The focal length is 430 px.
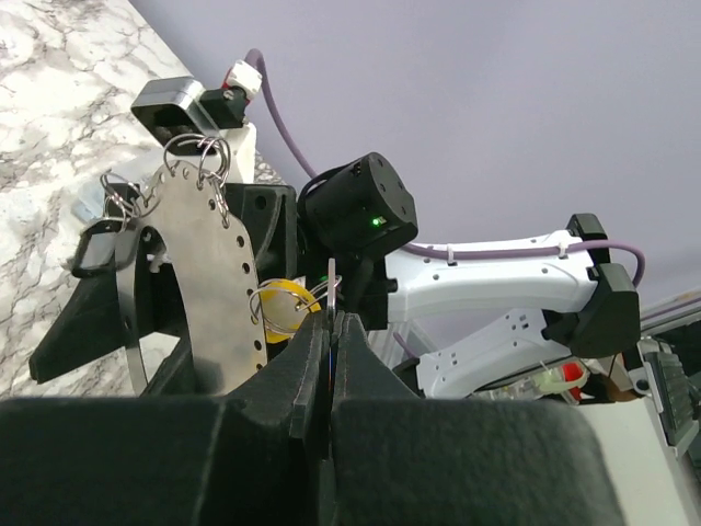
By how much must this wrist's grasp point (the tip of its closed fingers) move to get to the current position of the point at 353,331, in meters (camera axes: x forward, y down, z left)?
(-0.031, -0.002, -0.006)

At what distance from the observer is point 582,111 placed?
25.40 inches

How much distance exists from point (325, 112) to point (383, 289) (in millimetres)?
484

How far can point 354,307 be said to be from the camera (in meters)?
0.350

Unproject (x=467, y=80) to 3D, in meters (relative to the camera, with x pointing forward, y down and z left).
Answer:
(0.662, -0.291, -0.175)

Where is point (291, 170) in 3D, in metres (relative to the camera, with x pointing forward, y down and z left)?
(0.802, -0.183, 0.116)

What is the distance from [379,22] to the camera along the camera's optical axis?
2.134 feet

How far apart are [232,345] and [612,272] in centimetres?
31.6

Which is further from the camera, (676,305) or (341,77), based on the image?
(676,305)

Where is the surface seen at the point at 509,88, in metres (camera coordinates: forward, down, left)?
(0.653, -0.276, -0.238)

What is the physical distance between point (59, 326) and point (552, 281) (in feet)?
1.160

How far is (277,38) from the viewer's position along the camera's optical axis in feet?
2.290

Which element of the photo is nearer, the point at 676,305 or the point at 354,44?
the point at 354,44

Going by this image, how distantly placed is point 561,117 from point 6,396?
0.760m

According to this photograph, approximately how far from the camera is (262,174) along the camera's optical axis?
30.03 inches

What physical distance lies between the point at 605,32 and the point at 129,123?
2.184 ft

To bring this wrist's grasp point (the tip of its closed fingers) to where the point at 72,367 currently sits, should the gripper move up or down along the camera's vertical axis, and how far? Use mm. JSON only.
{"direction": "down", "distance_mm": 36}

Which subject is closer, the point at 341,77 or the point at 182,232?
the point at 182,232

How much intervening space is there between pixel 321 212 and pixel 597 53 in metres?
0.542

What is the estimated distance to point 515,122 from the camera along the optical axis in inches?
26.66

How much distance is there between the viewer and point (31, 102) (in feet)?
1.604

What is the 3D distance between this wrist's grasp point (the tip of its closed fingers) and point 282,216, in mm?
95

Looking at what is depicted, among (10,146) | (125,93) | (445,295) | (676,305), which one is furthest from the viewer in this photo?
(676,305)

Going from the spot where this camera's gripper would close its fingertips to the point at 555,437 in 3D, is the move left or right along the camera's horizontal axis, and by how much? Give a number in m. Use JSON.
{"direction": "right", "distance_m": 0.022}

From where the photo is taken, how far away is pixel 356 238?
0.304 meters

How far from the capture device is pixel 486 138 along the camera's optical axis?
0.701 m

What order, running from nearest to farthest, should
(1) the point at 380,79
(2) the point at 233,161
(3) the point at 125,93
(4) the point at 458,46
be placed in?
1. (2) the point at 233,161
2. (3) the point at 125,93
3. (4) the point at 458,46
4. (1) the point at 380,79
